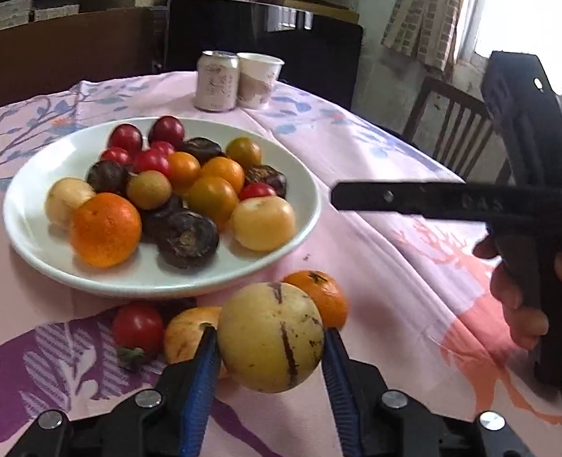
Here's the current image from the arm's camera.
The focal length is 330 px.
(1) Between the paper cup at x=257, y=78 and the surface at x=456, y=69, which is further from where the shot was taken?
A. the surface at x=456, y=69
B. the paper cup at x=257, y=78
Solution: A. the surface at x=456, y=69
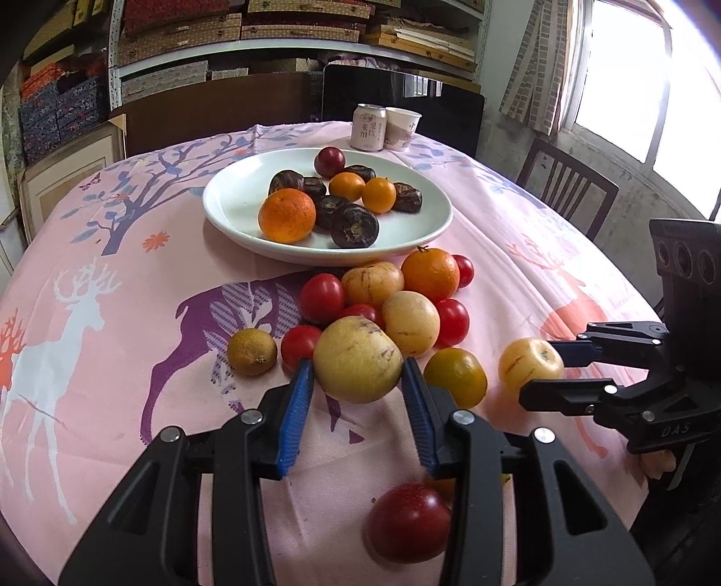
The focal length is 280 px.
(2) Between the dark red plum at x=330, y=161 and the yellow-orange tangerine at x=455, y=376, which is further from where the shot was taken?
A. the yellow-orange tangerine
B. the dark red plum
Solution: B. the dark red plum
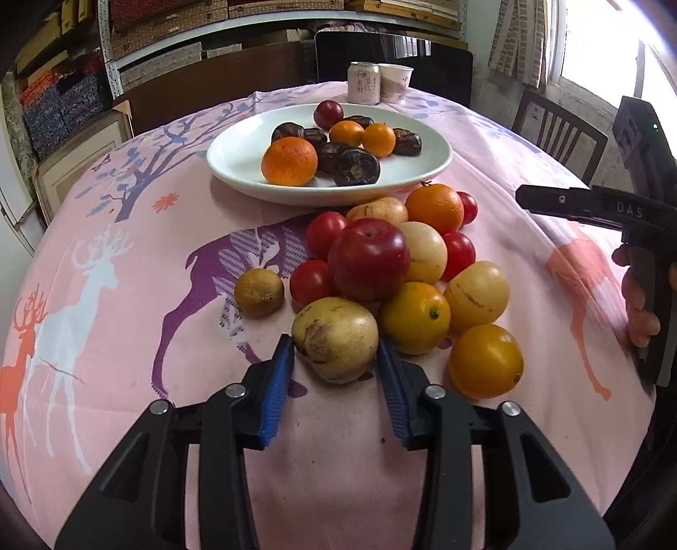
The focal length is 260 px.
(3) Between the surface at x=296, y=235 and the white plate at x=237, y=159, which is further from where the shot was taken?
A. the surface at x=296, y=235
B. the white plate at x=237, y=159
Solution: B. the white plate at x=237, y=159
